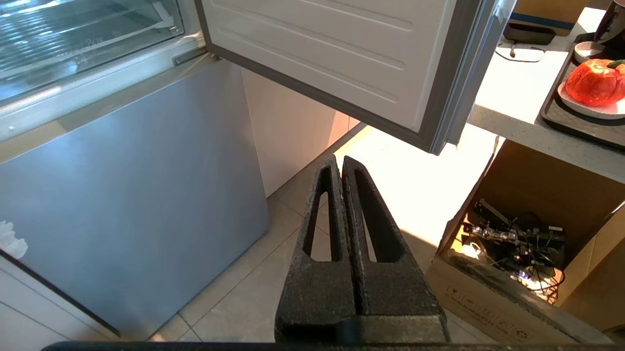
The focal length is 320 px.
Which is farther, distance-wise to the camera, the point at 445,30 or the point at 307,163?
the point at 307,163

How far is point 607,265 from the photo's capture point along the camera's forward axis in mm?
785

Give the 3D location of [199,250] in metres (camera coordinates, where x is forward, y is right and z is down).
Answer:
(0.937, -0.341, 0.219)

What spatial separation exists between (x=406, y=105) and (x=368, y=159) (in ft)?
3.292

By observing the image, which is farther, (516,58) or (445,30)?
(516,58)

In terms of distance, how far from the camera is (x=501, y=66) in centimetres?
54.6

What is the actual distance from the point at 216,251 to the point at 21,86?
2.113 feet

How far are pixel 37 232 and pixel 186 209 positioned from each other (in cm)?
30.5

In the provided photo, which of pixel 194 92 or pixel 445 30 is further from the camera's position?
pixel 194 92

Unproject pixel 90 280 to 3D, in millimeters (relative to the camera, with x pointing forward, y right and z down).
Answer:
(707, -508, 235)

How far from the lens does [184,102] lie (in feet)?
2.233

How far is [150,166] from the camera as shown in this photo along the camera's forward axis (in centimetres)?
68.8

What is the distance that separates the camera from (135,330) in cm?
90.4

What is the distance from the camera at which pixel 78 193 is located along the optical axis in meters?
0.597

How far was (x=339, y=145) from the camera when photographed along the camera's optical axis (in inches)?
58.20

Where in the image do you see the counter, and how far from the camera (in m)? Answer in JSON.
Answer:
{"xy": [512, 98], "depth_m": 0.477}

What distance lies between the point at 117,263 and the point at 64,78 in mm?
423

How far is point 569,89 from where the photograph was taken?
0.456 metres
